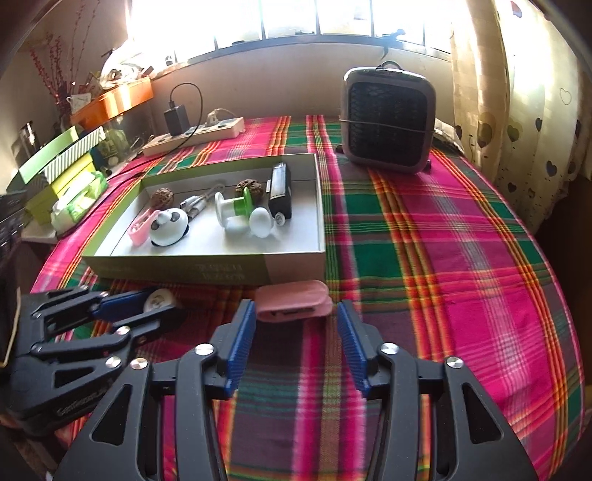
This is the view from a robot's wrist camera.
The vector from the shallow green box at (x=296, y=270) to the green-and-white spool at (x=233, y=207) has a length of 4 in.
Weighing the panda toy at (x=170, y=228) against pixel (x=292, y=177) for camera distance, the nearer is the panda toy at (x=170, y=228).
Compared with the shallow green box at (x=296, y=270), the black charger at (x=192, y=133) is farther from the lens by 10 in.
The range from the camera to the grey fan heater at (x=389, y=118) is 8 in.
